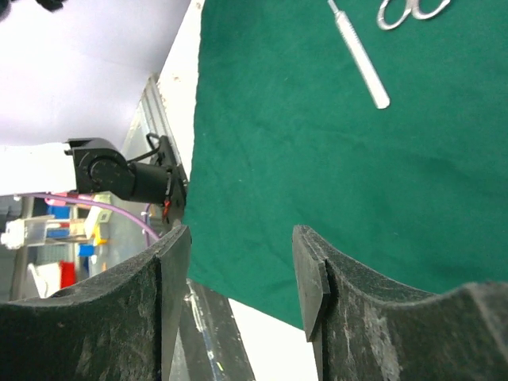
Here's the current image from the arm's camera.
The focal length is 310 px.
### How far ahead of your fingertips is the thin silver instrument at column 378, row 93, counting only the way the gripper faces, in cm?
12.0 centimetres

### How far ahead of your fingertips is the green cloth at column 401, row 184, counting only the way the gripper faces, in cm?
5.4 centimetres

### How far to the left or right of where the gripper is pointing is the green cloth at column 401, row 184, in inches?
4.1 inches right

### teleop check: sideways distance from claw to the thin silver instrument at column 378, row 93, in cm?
9.9 centimetres right

